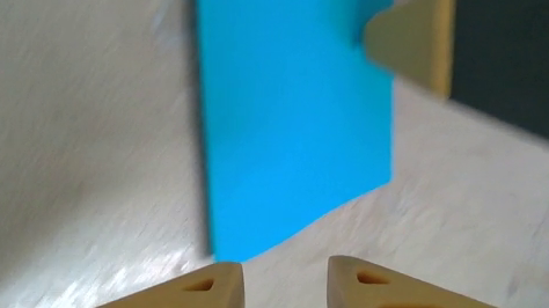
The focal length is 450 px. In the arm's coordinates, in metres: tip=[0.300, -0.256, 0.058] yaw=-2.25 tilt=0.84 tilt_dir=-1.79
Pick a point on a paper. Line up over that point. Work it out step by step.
Paper: at (294, 35)
Where the gripper would land: (172, 224)
Error right in the image ≈ 0.045 m
Error up in the image ≈ 0.053 m
Image right, in the arm's axes = (cos(yaw), sin(yaw)) = (cos(-2.25), sin(-2.25)) = (-0.628, -0.778)
Image up, in the arm's axes = (-sin(yaw), cos(yaw)) = (0.778, -0.628)
Move = error right × image right + error up × image up = 0.045 × (-0.628, -0.778) + 0.053 × (0.778, -0.628) = (0.013, -0.068) m
New position = tip + move = (0.300, -0.256) + (0.013, -0.068) = (0.313, -0.324) m
Length of the move = √(0.013² + (-0.068)²) = 0.069 m
Lined up to begin with (within 0.02 m)? 0.069 ≥ 0.02, so no
